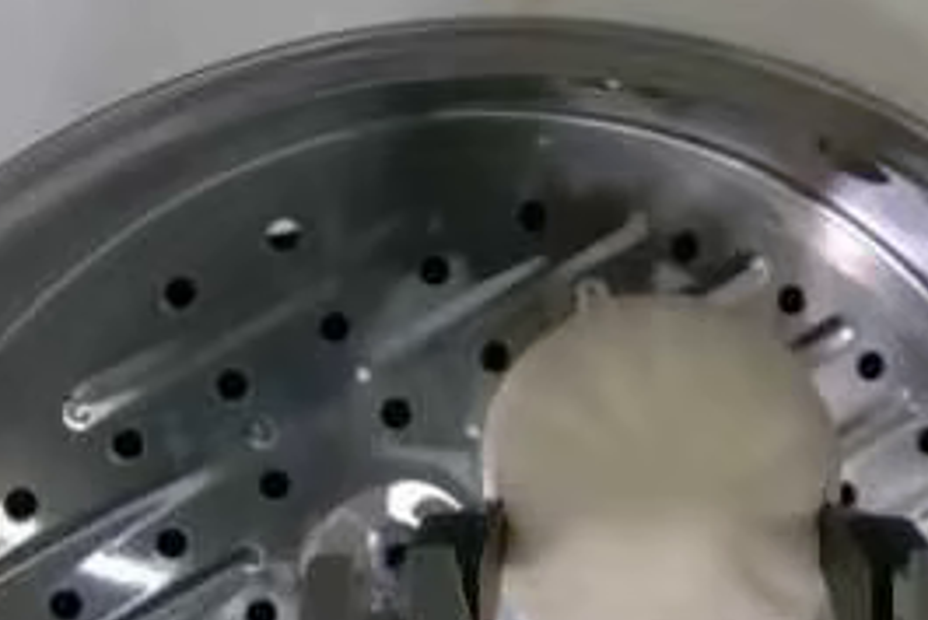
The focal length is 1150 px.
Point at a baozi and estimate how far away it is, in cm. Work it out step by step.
Position in the image: (653, 471)
Opposite edges: (485, 462), (838, 462)
Size in the image = 838 − 485 = 353 px
Actual size ≈ 7.2 cm
Depth = focal length × actual size ÷ size in the image = 1150 × 7.2 ÷ 353 = 23.5 cm
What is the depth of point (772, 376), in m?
0.237
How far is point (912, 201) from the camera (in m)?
0.218
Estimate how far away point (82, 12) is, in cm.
39.2
